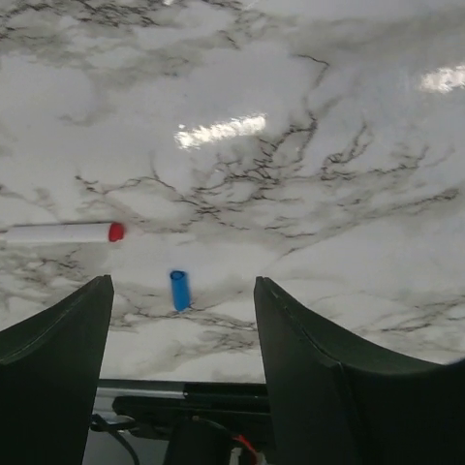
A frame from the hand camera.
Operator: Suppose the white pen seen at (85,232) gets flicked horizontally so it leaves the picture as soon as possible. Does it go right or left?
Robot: left
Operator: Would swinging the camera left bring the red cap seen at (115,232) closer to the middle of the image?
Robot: yes
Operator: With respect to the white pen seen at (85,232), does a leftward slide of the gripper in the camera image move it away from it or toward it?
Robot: toward it
